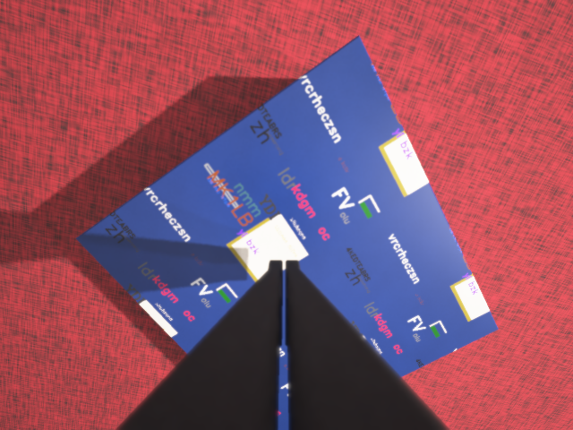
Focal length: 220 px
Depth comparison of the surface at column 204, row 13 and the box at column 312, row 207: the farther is the surface at column 204, row 13.
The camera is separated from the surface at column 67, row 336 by 7 inches.
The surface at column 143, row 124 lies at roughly 6 inches from the camera.
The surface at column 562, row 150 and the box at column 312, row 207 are 8 inches apart.
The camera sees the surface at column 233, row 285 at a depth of 5 inches.
